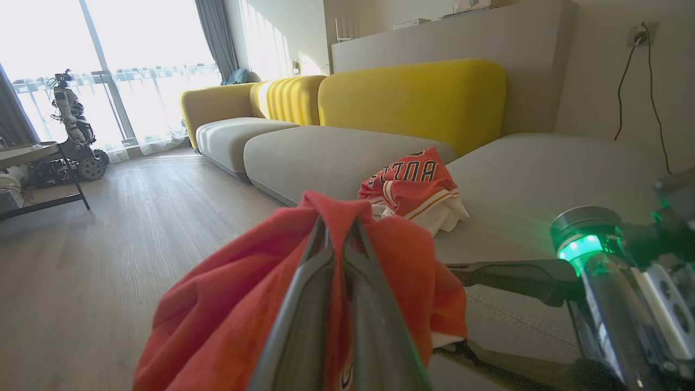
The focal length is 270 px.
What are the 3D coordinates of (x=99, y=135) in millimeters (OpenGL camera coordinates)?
(-2823, 603, -2950)

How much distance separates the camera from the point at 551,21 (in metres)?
1.055

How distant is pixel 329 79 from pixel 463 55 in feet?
2.835

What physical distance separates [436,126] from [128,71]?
359.2 centimetres

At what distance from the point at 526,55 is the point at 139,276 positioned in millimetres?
1920

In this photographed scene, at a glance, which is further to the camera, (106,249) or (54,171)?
(54,171)

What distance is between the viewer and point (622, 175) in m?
0.678

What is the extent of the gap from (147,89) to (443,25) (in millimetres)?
3421

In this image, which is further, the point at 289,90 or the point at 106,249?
the point at 289,90

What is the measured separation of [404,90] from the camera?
1347 mm

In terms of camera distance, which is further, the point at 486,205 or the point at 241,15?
the point at 241,15

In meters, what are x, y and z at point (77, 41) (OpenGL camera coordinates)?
(-2.855, 1.570, -2.664)

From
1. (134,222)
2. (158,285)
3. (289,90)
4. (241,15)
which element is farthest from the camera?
(241,15)

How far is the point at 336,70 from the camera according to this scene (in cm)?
213.7

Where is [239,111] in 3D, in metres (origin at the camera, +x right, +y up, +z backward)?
(-1.116, 0.813, -2.802)

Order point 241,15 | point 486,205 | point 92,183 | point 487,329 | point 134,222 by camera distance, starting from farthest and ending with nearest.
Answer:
point 241,15 → point 92,183 → point 134,222 → point 486,205 → point 487,329

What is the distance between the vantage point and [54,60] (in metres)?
2.572

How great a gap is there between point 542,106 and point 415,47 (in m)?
0.761

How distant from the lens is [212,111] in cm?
269.1

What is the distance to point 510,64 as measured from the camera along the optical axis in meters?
1.218

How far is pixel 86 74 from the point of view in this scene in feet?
9.087

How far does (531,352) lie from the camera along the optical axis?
34.9cm

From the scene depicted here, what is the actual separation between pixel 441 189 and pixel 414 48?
53.51 inches
